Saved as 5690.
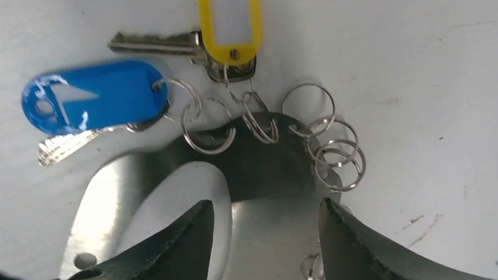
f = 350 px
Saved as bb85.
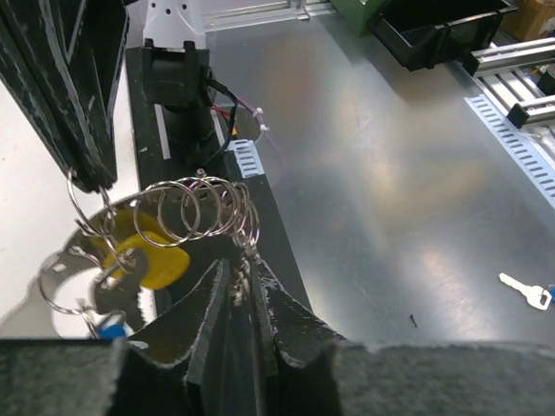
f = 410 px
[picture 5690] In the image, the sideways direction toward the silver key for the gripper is left.
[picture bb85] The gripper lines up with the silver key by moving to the right.
